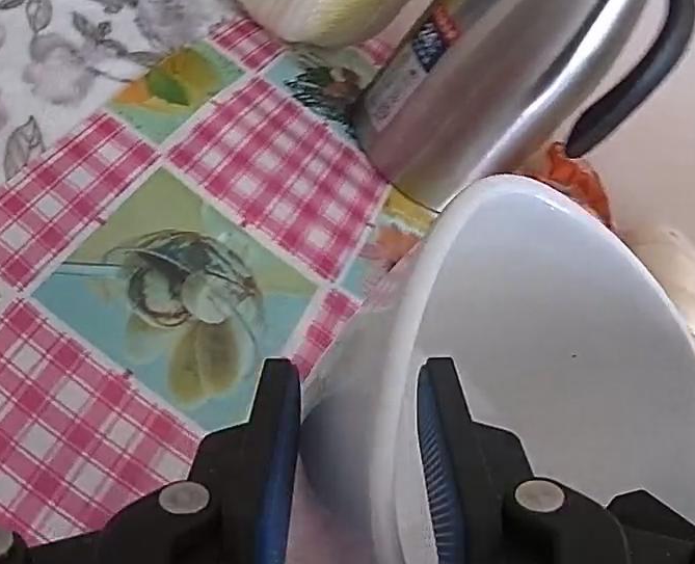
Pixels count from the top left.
Which is closer to the camera if you compare the point at (299, 51) and the point at (250, 334)?
Options: the point at (250, 334) | the point at (299, 51)
Answer: the point at (250, 334)
Which is closer to the camera if you compare the point at (609, 560) and the point at (221, 102)?
Options: the point at (221, 102) | the point at (609, 560)
Answer: the point at (609, 560)
Which is closer to the camera if you compare the point at (226, 349) and the point at (118, 441)?
Options: the point at (226, 349) | the point at (118, 441)
Answer: the point at (118, 441)
